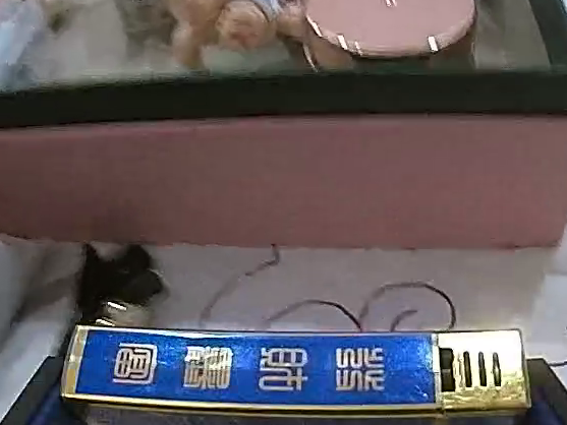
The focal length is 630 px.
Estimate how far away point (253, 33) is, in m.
0.192
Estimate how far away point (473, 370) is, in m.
0.091
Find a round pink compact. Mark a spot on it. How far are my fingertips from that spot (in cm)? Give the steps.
Where the fingertips would meet: at (296, 377), depth ≈ 12.9 cm
Round pink compact: at (367, 9), depth ≈ 15.3 cm
Ahead = object depth − fingertip depth = 15.3 − 12.9 = 2.4 cm
Right of the fingertips ≈ 1.8 cm
Down from the fingertips ≈ -8.6 cm
Straight-line distance = √(ahead² + right² + down²) = √(2.4² + 1.8² + (-8.6)²) = 9.1 cm
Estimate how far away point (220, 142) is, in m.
0.149
